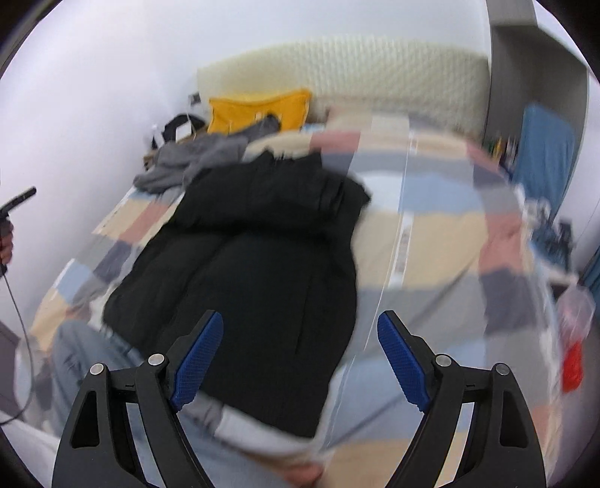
Question: Check whether the distance from the camera to the spot at pixel (x=363, y=344) exceeds 20 cm.
Answer: Yes.

Question: How long would a straight line from the large black jacket at (x=255, y=259) to the checked bedspread at (x=431, y=233) be?
Answer: 40.0 cm.

Question: Tell me the distance from the viewpoint to the spot at pixel (x=159, y=336).
Answer: 29.8 cm.

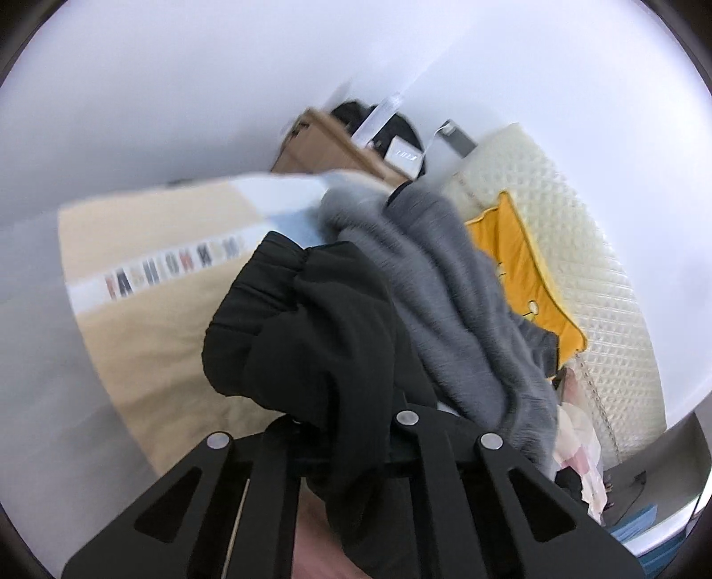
Question: Check whether the distance from the camera to the spot at pixel (x=210, y=450) exceeds 10 cm.
Answer: No.

Question: How long would a straight line from the grey fleece garment at (x=454, y=294) to the spot at pixel (x=307, y=322) be?
Answer: 35.6 cm.

Question: Tell me the distance from the viewpoint to the grey fleece garment at (x=454, y=294).
Answer: 39.8 cm.

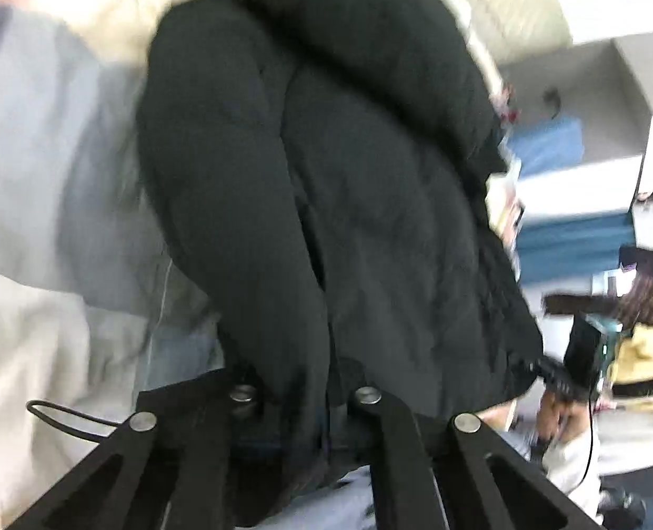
Question: Check whether the distance from the camera to the spot at pixel (x=456, y=3) exceeds 50 cm.
Answer: Yes.

Question: How long would a straight line from the black padded jacket at (x=334, y=175) to the spot at pixel (x=170, y=145) be?
Answer: 12.0 cm.

Question: Tell me the distance from the viewpoint to the spot at pixel (x=170, y=145).
Answer: 12.1 cm.

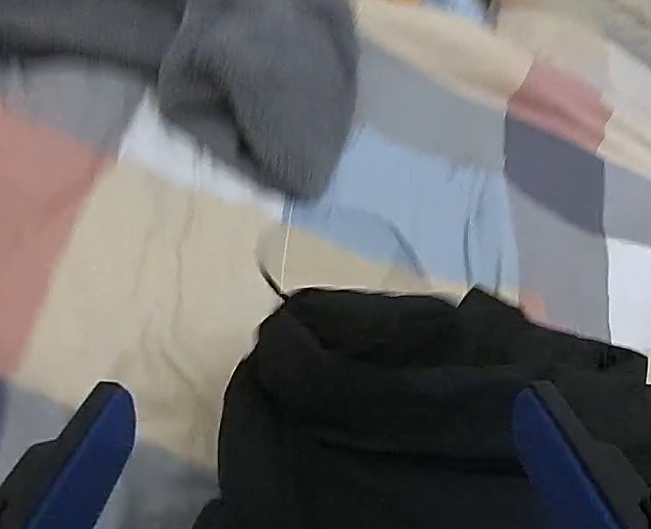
Question: Check whether the distance from the camera to the spot at pixel (x=121, y=378) exceeds 20 cm.
Answer: Yes.

Question: How long would a straight line from the spot at pixel (x=641, y=78) to the grey fleece garment at (x=153, y=4) be?
Answer: 90.9 cm.

Question: Tell me the distance from the viewpoint to the spot at pixel (x=181, y=307).
Answer: 40.8 cm.

